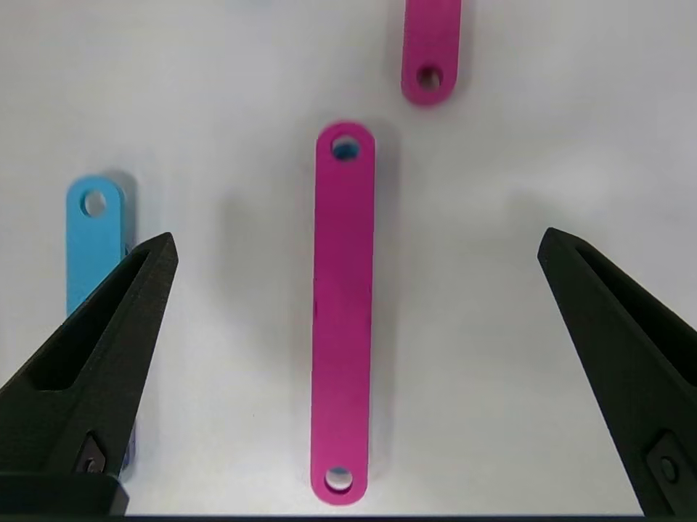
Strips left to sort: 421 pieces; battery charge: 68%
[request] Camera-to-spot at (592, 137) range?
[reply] I'd say 16.5 centimetres.
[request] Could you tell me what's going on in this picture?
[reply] A gripper's open fingers frame a pale, smooth surface with a few flat, colourful strips lying on it. A whole strip with rounded ends and a hole at each end sits in the middle. Others are partly cut off by the top edge or hidden behind the left finger.
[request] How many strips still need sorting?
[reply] There are 421 pieces left to sort.
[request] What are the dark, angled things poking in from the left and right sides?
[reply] They are the black fingers of the gripper.
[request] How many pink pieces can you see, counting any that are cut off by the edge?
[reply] Two pink pieces.
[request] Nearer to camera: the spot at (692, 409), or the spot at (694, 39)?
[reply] That's the spot at (692, 409).
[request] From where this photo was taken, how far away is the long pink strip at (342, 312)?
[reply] Looks like 15.8 centimetres.
